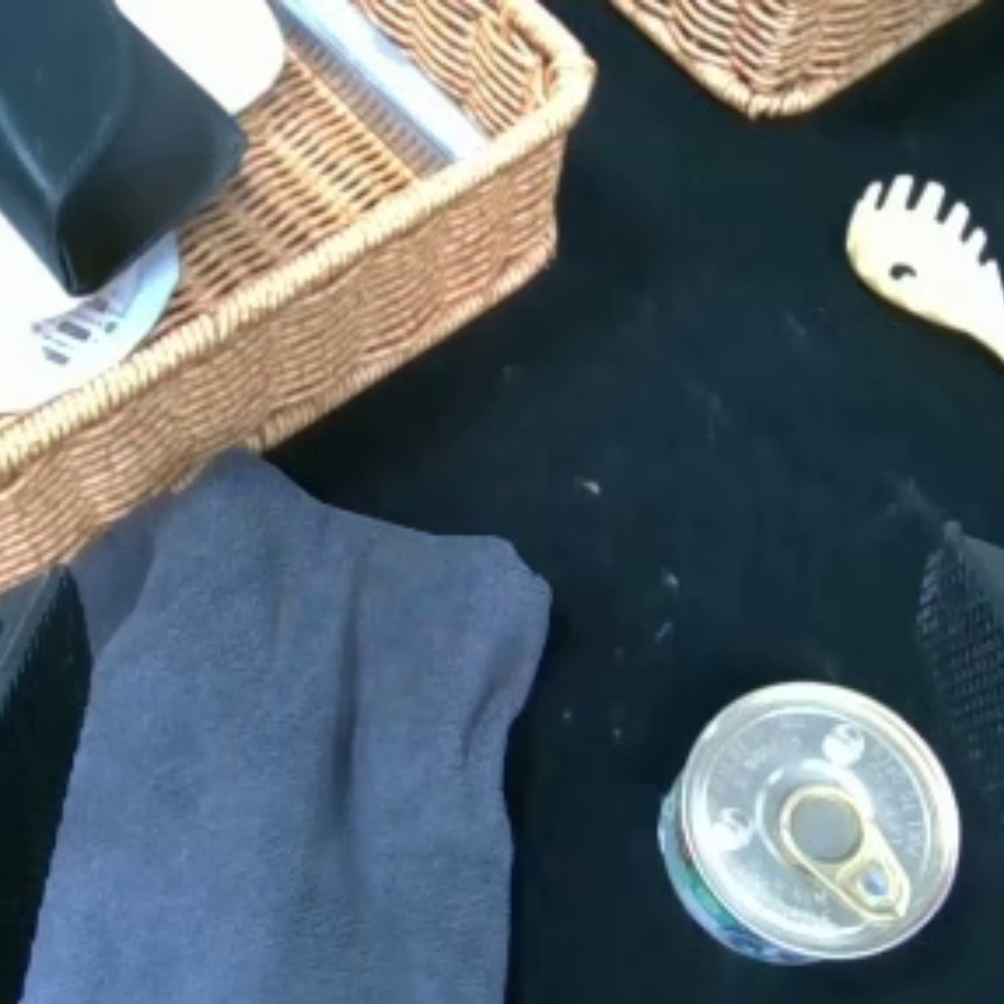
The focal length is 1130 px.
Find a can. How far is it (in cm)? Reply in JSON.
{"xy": [809, 823], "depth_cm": 26.8}
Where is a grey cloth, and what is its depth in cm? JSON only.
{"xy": [274, 921], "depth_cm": 27.1}
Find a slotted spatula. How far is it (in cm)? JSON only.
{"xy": [918, 257], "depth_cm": 36.1}
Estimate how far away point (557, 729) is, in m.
0.311
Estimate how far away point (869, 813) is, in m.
0.269
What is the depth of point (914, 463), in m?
0.348
